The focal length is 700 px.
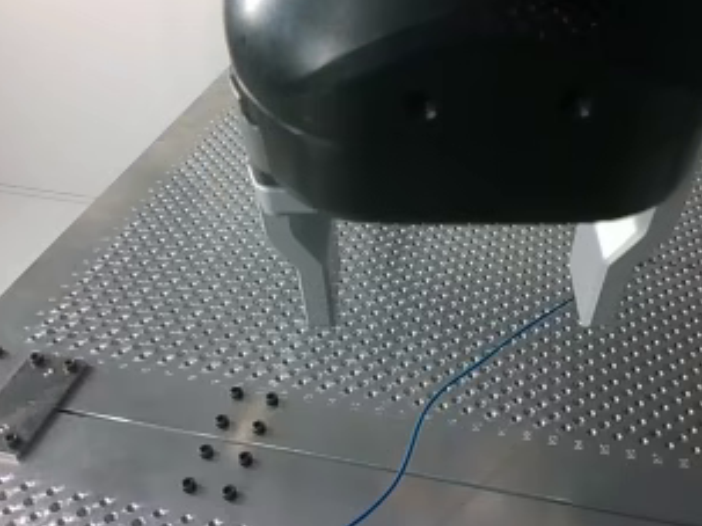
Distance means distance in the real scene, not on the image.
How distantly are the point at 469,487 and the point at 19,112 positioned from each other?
179.7 centimetres

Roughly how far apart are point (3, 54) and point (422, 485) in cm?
173.3

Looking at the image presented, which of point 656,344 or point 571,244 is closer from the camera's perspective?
point 656,344

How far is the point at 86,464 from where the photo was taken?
529 mm

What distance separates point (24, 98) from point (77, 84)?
17.4cm

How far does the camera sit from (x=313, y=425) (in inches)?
21.82

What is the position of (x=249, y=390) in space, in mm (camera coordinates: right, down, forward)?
(-84, 105, 584)

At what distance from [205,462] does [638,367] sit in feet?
1.222

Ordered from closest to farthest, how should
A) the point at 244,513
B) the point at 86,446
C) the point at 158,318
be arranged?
1. the point at 244,513
2. the point at 86,446
3. the point at 158,318

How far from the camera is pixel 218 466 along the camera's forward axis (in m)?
0.524

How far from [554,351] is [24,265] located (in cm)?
159.4

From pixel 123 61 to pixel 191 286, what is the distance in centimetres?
123.1

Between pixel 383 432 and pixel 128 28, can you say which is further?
pixel 128 28

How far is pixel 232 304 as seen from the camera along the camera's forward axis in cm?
67.1

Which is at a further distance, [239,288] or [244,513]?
[239,288]

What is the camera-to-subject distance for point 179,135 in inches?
36.97

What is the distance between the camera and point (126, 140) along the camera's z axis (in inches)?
74.88

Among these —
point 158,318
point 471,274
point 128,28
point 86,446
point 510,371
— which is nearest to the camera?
point 86,446

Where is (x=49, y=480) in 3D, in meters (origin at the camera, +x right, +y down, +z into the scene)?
(-0.214, 0.156, 0.517)

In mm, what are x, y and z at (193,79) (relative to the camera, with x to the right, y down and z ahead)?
(-374, -436, 1735)

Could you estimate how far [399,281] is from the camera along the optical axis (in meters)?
0.699

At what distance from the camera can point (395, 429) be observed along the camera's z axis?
55.0 centimetres

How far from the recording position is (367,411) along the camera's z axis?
565 mm
